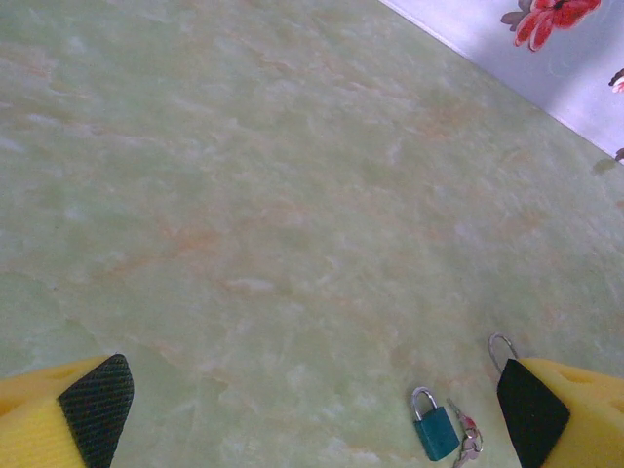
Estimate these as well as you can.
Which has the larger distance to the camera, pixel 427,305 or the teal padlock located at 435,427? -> pixel 427,305
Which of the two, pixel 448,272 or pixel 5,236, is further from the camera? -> pixel 448,272
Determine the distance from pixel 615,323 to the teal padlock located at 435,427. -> ~30.2 cm
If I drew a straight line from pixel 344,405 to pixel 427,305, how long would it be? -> ~10.8 cm
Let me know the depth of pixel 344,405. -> ~23.5 cm
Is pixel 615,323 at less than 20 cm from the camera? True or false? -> false
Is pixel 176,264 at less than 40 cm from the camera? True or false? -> true
